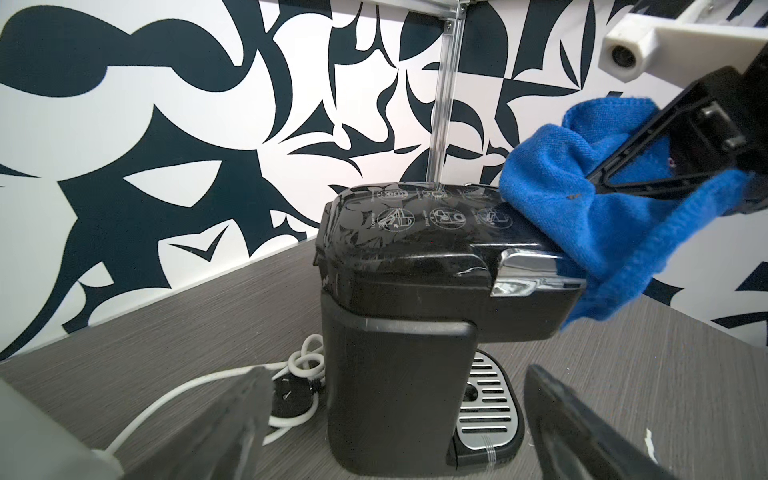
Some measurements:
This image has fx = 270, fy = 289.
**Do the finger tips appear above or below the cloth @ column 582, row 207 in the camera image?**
below

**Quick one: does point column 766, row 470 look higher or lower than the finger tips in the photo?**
lower

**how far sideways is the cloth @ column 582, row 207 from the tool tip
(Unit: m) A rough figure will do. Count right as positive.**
0.11

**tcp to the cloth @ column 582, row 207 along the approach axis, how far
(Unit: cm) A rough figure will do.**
8

